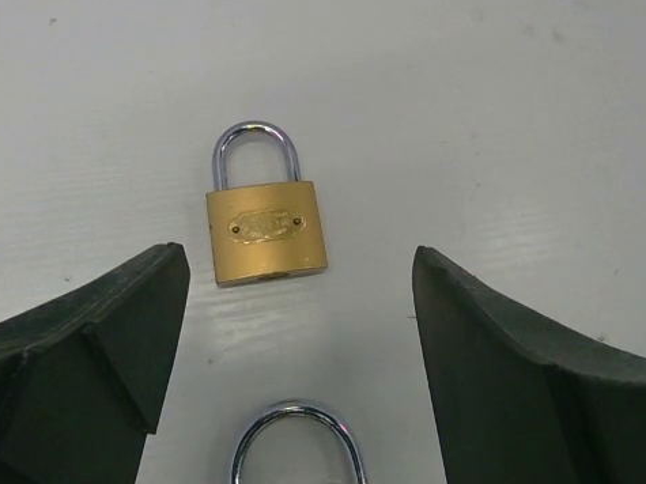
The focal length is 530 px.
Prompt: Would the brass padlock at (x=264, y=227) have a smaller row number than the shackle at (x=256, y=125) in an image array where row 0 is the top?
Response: no

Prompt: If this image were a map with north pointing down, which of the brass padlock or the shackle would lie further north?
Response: the brass padlock

